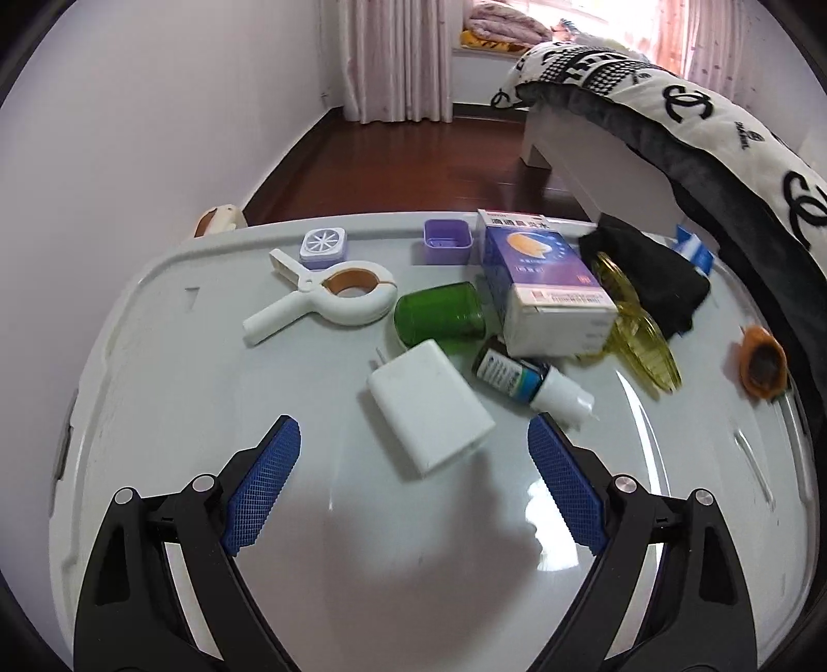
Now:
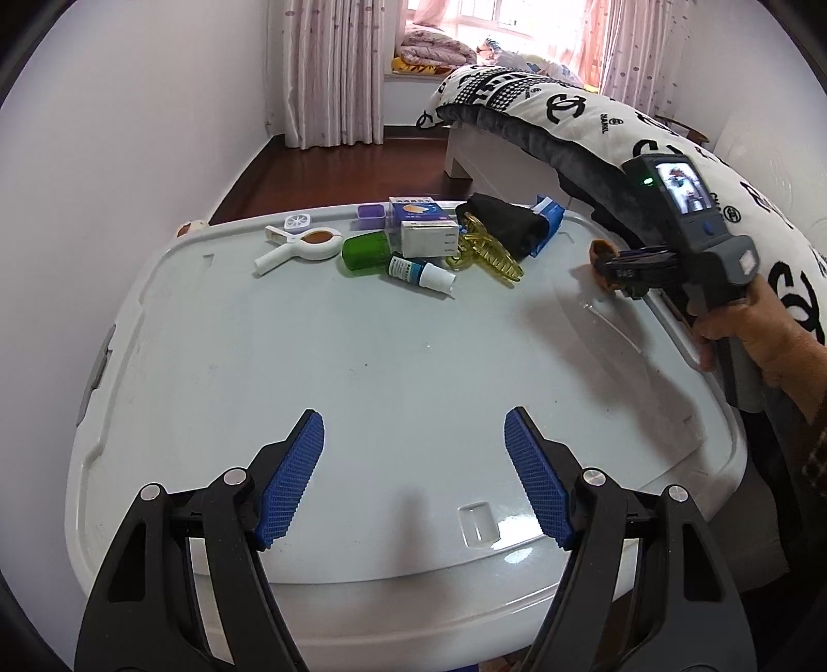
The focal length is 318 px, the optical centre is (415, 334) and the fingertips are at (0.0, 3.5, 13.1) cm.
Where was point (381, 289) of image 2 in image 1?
[458, 400]
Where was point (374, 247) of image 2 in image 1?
[453, 310]
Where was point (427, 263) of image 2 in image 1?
[550, 370]
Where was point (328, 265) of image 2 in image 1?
[367, 335]
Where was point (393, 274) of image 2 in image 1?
[484, 378]
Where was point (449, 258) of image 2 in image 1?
[584, 356]
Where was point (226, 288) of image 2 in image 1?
[212, 352]
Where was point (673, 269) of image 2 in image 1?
out of view
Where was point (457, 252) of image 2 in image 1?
[601, 349]
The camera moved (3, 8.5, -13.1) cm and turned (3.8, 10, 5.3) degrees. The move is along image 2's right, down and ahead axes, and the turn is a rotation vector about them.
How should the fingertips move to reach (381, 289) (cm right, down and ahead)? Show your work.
In image 1: (458, 400)
Lens distortion: small
Corrected for the turn = (458, 400) rotated by (-3.8, -10, -5.3) degrees = (409, 420)
Parallax in y = 420 − 289 = 131 px
Pixels from centre = 420 − 334 = 86 px
Depth = (focal length × move down − pixels from centre × move ahead) / parallax = (318 × 8.5 − 86 × (-13.1)) / 131 = (2703 − (-1126.6)) / 131 = 3829.6 / 131 = 29.2 cm
Right of the camera = (x − centre x) × depth / focal length = (381 − 415) × 29.2 / 318 = -3.1 cm
Down from the camera = (y − centre y) × depth / focal length = (289 − 334) × 29.2 / 318 = -4.1 cm
From the fingertips = (right, down, depth) − fingertips = (-3.1, -4.1, 29.2) − (0.0, 3.5, 13.1) = (-3.1, -7.6, 16.1) cm
Between the fingers? no
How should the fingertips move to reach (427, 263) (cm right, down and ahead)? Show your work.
In image 1: (550, 370)
Lens distortion: small
Corrected for the turn = (550, 370) rotated by (-3.8, -10, -5.3) degrees = (493, 379)
Parallax in y = 379 − 263 = 116 px
Pixels from centre = 379 − 334 = 45 px
Depth = (focal length × move down − pixels from centre × move ahead) / parallax = (318 × 8.5 − 45 × (-13.1)) / 116 = (2703 − (-589.5)) / 116 = 3292.5 / 116 = 28.4 cm
Right of the camera ≈ 1.1 cm
Down from the camera ≈ -6.5 cm
From the fingertips = (right, down, depth) − fingertips = (1.1, -6.5, 28.4) − (0.0, 3.5, 13.1) = (1.1, -10.0, 15.3) cm
Between the fingers? no
